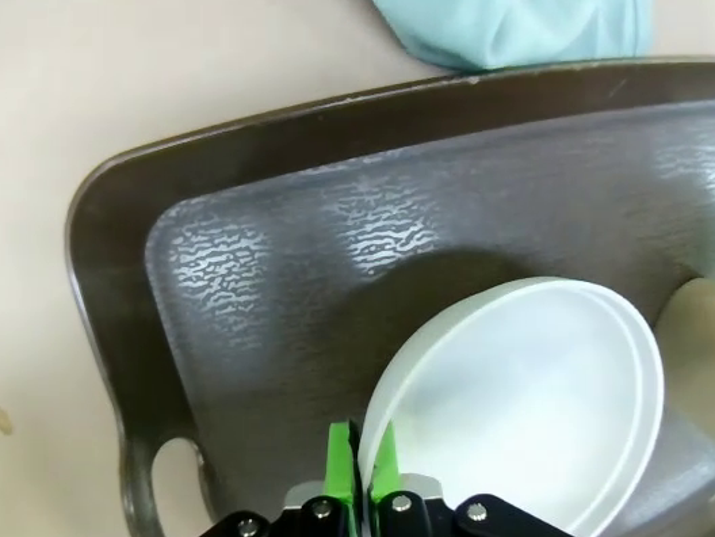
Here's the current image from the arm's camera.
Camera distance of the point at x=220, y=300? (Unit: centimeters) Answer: 16.2
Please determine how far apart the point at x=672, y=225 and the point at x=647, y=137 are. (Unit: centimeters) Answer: 4.5
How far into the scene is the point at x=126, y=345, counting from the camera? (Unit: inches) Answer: 6.0
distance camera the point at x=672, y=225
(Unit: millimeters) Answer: 206
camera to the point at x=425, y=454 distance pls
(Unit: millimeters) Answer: 159
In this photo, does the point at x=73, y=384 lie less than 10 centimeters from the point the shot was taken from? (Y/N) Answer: N
